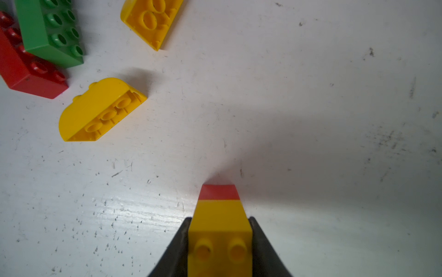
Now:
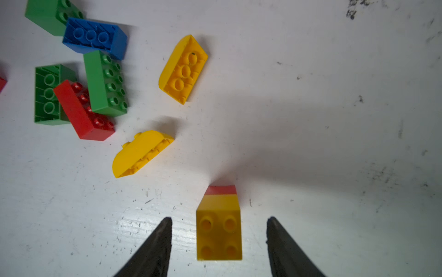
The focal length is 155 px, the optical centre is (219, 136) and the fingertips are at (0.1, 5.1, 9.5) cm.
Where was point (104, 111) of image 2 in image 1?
[46, 54]
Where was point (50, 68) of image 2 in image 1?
out of view
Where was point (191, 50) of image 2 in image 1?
out of view
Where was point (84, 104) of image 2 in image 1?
[15, 43]
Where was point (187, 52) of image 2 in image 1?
out of view
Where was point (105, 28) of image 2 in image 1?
out of view
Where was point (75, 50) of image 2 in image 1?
out of view
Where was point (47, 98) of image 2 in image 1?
out of view
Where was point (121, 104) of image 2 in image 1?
[72, 48]
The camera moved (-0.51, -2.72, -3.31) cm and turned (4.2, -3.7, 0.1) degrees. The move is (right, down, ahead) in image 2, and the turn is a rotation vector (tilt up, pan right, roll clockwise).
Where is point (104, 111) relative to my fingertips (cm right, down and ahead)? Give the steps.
In image 1: (46, 54)
Lens distortion: small
With the camera's turn undone = (46, 54) rotated by (-4.2, 3.7, -0.1) degrees = (72, 73)
Shift in y = 73 - 111 = -38 px
Pixels from centre = 73 - 136 = -63 px
Depth = (focal length · move down - pixels from centre · move ahead) / shift = (155 · (-2.72) - (-63) · (-3.31)) / (-38) = (-421.6 - 208.53) / (-38) = -630.13 / (-38) = 16.6 cm
Right of the camera ≈ -12.4 cm
Down from the camera ≈ -2.5 cm
From the fingertips = (right, down, depth) - fingertips = (-12.4, -2.5, 16.6) - (0.1, 5.1, 9.5) = (-12.5, -7.6, 7.1) cm
If I closed now, would that point be between the fingertips? no
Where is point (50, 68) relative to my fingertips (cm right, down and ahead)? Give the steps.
In image 1: out of view, so can't triangulate
Estimated depth ≈ 18.8 cm
Right of the camera ≈ -20.6 cm
Down from the camera ≈ -7.7 cm
From the fingertips = (right, down, depth) - fingertips = (-20.6, -7.7, 18.8) - (0.1, 5.1, 9.5) = (-20.7, -12.8, 9.3) cm
If I closed now, would that point be between the fingertips? no
